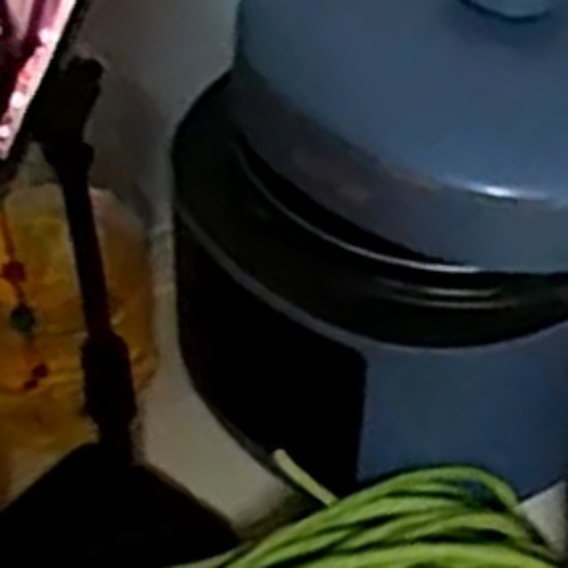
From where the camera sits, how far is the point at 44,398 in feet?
2.749

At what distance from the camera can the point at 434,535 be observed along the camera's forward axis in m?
0.697

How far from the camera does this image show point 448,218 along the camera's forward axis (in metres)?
0.681

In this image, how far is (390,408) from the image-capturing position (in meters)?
0.709

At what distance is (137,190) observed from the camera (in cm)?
83.6

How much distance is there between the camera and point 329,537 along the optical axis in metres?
0.705

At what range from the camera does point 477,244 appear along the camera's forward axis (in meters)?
0.673

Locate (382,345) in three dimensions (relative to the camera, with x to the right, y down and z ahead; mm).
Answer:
(49, 30, 695)

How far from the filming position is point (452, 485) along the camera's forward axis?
2.338 ft

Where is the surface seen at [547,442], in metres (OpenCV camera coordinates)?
(0.139, 0.084, 0.737)

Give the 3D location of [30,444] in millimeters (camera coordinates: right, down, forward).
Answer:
(-149, 95, 847)

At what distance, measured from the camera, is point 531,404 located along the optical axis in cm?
71.6
